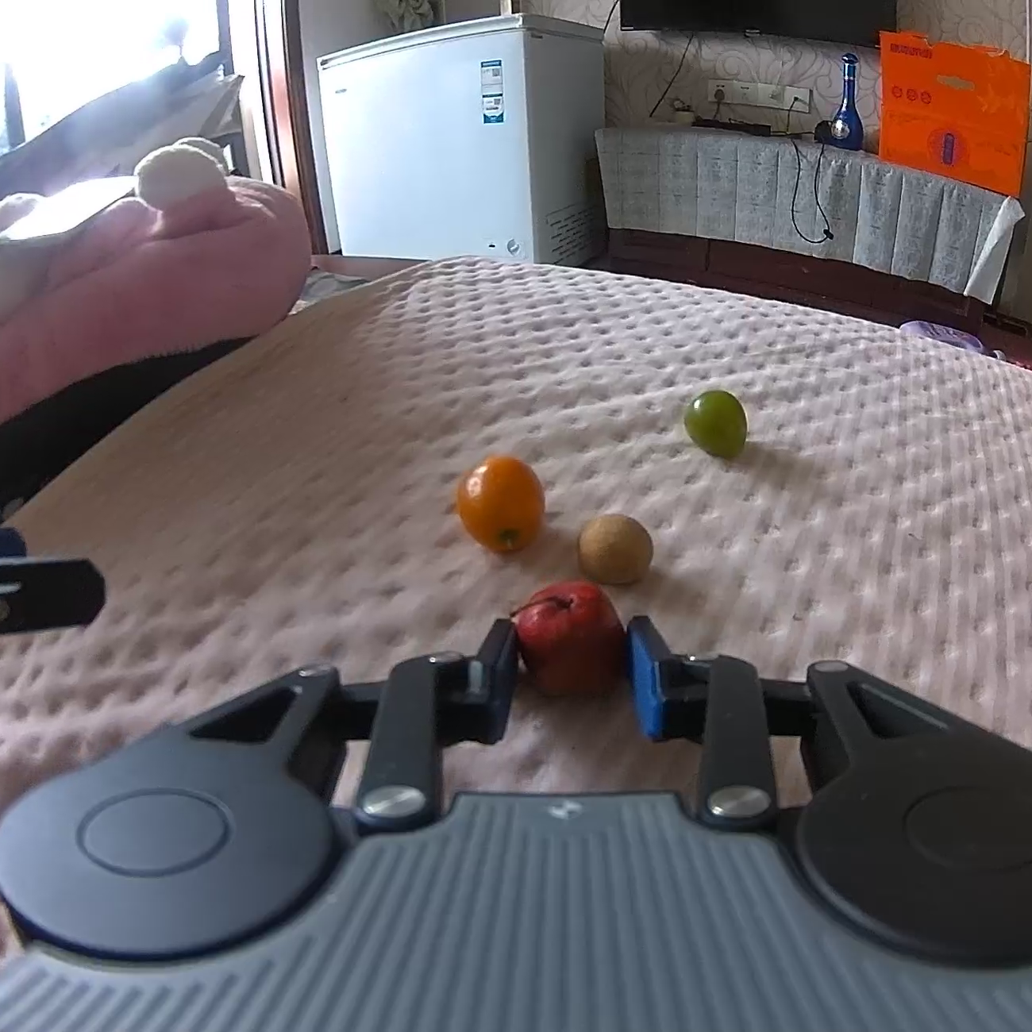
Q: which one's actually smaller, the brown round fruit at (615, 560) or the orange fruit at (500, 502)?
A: brown round fruit
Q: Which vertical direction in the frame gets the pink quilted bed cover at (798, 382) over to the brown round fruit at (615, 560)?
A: down
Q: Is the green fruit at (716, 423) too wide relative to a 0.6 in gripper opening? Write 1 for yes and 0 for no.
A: 1
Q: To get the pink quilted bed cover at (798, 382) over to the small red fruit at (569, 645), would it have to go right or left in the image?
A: left
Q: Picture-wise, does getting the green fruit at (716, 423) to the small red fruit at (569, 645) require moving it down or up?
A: down
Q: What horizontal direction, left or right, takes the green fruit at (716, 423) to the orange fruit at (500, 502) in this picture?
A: left
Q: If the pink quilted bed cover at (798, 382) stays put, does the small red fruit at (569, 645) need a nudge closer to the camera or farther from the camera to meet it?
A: farther
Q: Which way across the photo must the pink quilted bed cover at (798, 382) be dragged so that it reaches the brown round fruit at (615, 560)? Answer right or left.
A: left
